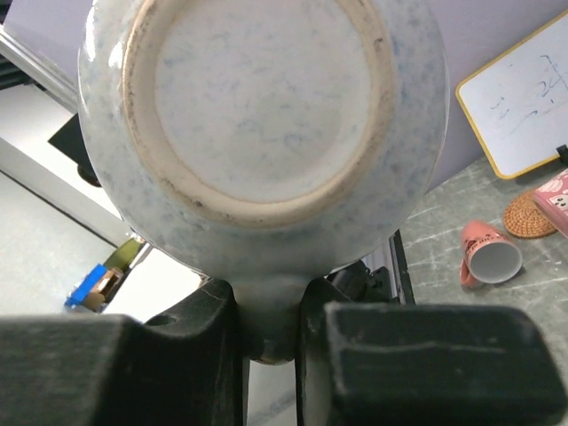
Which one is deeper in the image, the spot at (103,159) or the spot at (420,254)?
spot at (420,254)
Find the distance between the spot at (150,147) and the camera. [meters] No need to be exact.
0.08
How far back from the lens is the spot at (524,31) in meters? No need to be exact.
0.60
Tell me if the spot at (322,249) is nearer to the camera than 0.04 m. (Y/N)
N
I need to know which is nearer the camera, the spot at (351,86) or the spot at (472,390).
spot at (472,390)
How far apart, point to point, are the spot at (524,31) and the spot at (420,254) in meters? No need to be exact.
0.43
